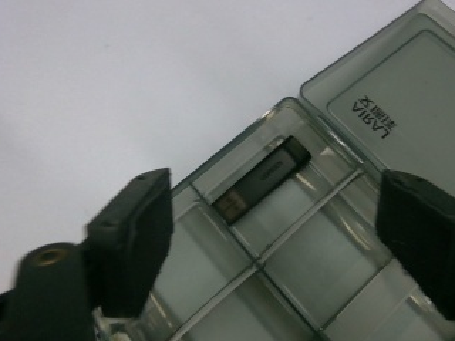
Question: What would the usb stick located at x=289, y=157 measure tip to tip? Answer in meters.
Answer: 0.06 m, roughly.

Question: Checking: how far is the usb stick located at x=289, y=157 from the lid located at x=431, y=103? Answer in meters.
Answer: Somewhere around 0.10 m.

